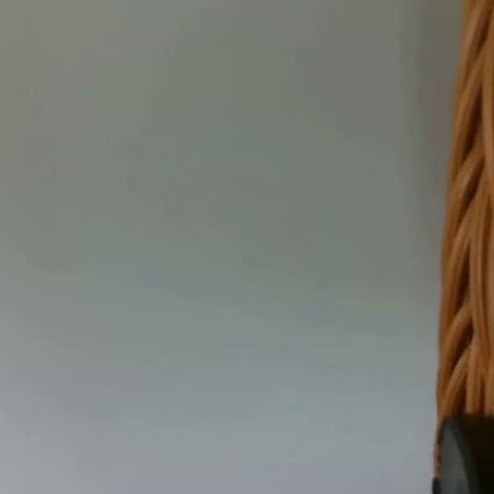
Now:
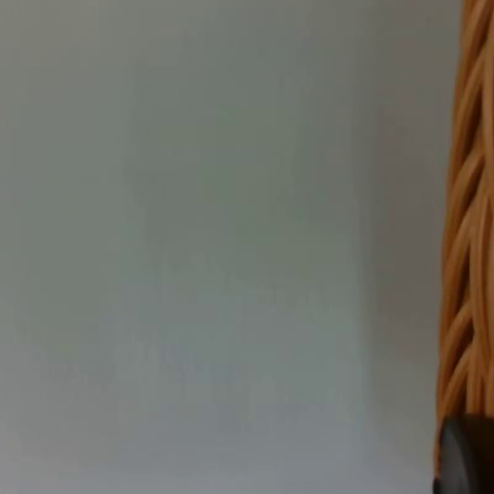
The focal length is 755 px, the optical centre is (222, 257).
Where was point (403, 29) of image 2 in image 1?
[369, 214]
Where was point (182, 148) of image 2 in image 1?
[183, 337]
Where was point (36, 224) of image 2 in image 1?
[72, 409]
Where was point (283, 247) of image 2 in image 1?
[274, 402]
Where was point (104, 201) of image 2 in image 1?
[124, 386]
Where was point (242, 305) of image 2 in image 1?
[242, 450]
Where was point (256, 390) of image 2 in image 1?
out of view
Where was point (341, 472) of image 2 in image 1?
out of view
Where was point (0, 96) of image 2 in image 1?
[38, 321]
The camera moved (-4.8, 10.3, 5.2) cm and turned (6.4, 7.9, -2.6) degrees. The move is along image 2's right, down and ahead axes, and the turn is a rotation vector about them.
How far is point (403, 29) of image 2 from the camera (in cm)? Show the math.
Same point in image 1: (369, 214)
Lens distortion: small
With the camera's turn undone = (369, 214) rotated by (-6.4, -7.9, 2.6) degrees = (263, 303)
Disparity in y = 303 - 29 = 274 px
Pixels from centre = 303 - 257 = 46 px
Depth = (focal length * move down - pixels from centre * move ahead) / disparity = (755 * 10.3 - 46 * 5.2) / 274 = (7776.5 - 239.2) / 274 = 7537.3 / 274 = 27.5 cm
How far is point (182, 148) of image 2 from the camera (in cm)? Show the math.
Same point in image 1: (183, 337)
Lens distortion: small
With the camera's turn undone = (183, 337) rotated by (-6.4, -7.9, 2.6) degrees = (70, 422)
Disparity in y = 422 - 148 = 274 px
Pixels from centre = 422 - 257 = 165 px
Depth = (focal length * move down - pixels from centre * move ahead) / disparity = (755 * 10.3 - 165 * 5.2) / 274 = (7776.5 - 858) / 274 = 6918.5 / 274 = 25.2 cm
